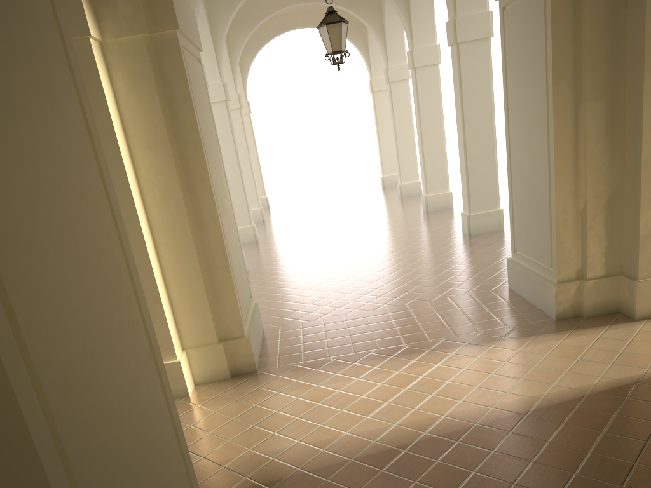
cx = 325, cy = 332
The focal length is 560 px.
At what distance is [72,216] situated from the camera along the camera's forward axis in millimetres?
2234

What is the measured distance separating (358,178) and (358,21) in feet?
27.6

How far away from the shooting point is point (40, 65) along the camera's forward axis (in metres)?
2.17

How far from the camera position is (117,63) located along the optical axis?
17.3ft

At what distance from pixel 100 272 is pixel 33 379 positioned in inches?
30.3

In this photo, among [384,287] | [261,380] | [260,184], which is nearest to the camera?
[261,380]

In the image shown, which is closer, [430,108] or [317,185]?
[430,108]

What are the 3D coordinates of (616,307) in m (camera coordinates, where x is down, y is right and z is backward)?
(-0.29, 3.31, -6.33)

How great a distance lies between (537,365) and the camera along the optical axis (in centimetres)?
543

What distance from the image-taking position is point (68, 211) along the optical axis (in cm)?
221

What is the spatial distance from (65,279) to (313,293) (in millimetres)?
7149

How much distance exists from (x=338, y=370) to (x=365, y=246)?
21.0 feet

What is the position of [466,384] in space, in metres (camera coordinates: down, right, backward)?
(0.49, 1.35, -5.30)

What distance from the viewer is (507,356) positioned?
18.8ft

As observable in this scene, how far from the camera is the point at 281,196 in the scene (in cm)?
2563

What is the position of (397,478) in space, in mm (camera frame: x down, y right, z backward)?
(1068, 530, -4088)

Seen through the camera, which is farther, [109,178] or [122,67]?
[122,67]

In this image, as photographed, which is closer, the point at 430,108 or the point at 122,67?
the point at 122,67

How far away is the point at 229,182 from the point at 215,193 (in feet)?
29.3

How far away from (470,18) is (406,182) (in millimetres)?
8452

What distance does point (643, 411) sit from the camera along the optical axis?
438cm

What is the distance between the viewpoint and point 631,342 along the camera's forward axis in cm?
557

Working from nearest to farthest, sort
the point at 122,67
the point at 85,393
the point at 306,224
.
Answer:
the point at 85,393, the point at 122,67, the point at 306,224
